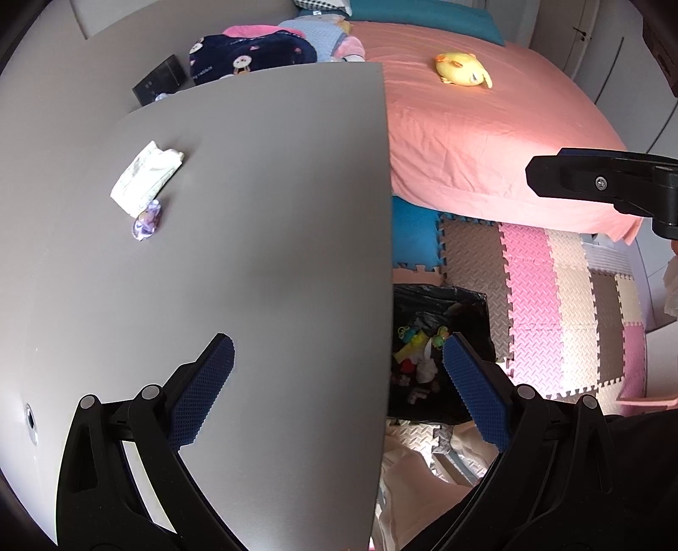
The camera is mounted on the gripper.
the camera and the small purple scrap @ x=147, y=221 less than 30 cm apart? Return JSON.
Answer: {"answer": true}
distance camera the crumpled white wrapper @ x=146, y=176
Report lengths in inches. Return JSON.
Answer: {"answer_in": 7.5}
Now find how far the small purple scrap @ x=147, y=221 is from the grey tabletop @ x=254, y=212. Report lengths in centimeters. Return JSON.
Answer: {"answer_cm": 9.9}
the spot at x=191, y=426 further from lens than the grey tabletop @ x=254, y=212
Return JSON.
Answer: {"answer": false}
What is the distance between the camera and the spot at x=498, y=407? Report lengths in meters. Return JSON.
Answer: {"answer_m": 0.062}
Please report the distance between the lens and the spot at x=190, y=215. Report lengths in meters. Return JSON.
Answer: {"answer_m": 0.189}
